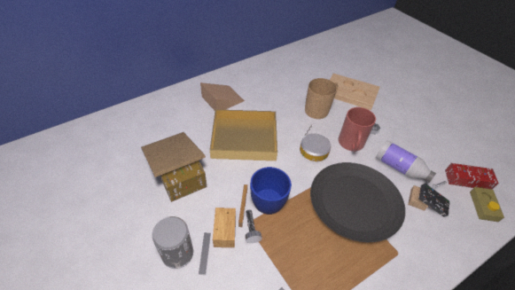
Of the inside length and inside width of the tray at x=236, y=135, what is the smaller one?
159 mm.
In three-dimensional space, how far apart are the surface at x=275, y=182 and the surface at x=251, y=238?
166 mm.
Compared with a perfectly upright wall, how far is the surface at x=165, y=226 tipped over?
90 deg.
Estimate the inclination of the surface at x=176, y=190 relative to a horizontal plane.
90 deg.
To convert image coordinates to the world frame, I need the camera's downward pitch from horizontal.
49 deg.
